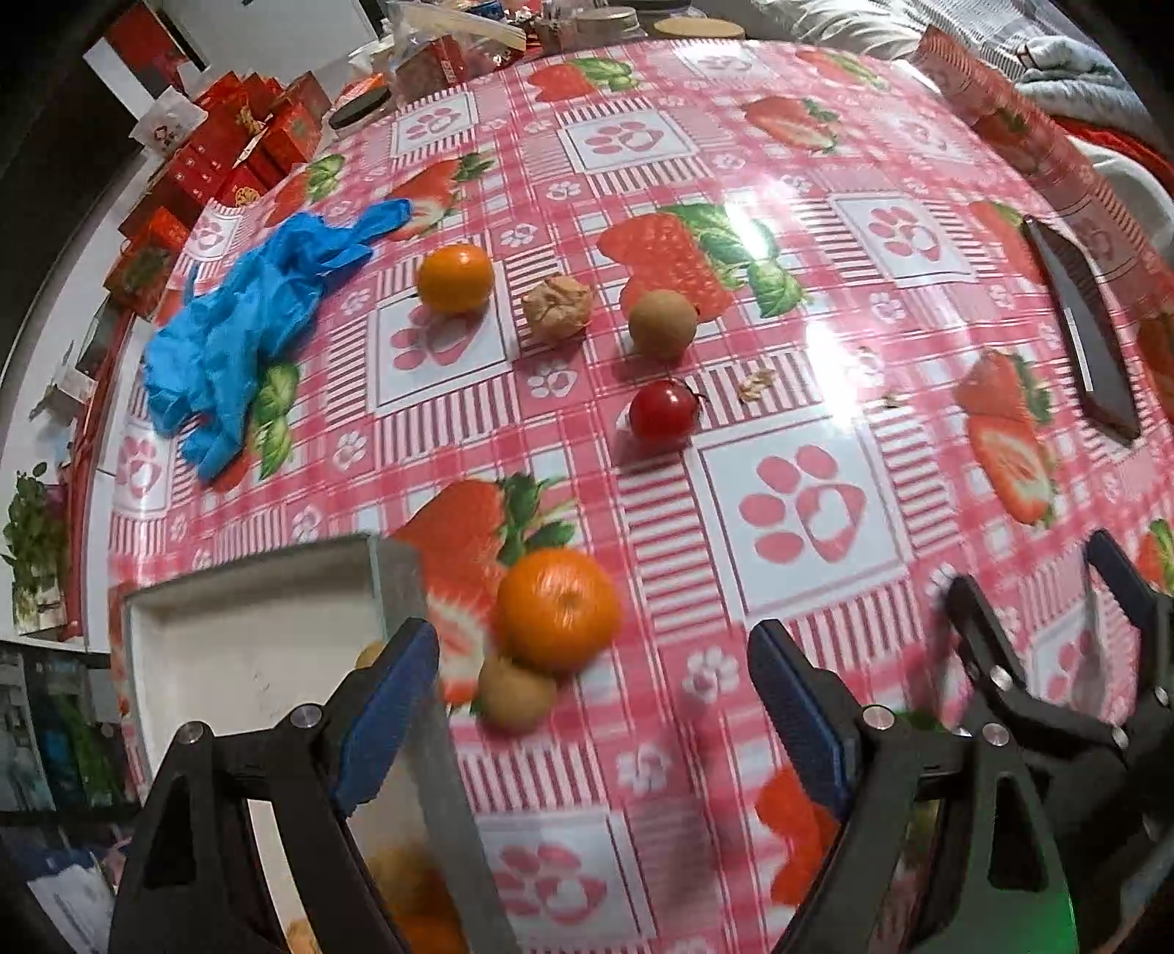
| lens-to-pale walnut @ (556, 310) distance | 15.9 cm |
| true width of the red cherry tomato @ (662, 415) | 2.3 cm |
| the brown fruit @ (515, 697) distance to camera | 12.7 cm |
